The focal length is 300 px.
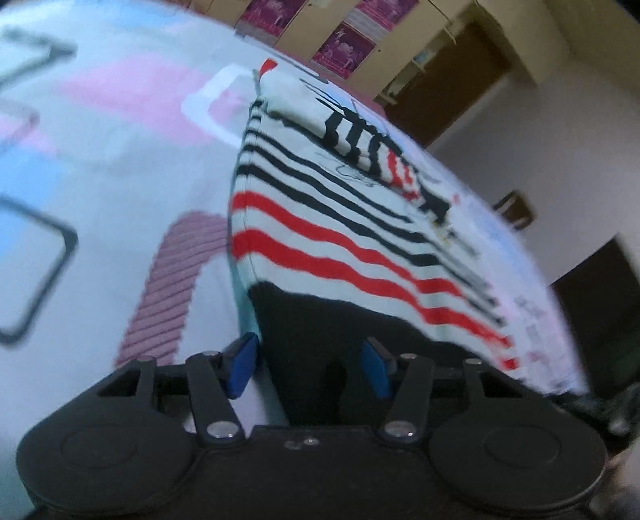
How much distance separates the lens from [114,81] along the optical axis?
182mm

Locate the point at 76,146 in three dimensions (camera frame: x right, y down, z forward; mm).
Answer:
(-150, -72, 129)

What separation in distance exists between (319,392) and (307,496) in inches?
4.07

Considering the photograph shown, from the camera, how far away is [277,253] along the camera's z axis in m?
0.183

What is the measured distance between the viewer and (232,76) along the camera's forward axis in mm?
321

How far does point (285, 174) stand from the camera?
24.5 centimetres

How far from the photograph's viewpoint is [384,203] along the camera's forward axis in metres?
0.353

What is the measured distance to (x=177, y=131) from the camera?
196mm

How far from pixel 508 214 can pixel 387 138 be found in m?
2.543

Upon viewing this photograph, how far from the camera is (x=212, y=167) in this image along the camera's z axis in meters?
0.197

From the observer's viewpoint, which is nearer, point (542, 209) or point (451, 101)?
point (542, 209)

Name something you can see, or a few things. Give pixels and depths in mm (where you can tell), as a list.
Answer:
- dark doorway (445, 83): 2907 mm
- patterned bedsheet (118, 159): 147 mm
- black hem band (319, 334)

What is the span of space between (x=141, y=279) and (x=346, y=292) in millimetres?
131

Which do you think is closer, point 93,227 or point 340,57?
point 93,227

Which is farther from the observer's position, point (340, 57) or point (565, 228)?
point (340, 57)

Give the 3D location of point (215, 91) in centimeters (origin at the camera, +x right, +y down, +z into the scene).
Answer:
(-11.1, -18.4, 27.2)

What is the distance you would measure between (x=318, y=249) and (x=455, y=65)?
3753mm

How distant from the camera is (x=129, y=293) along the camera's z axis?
114mm
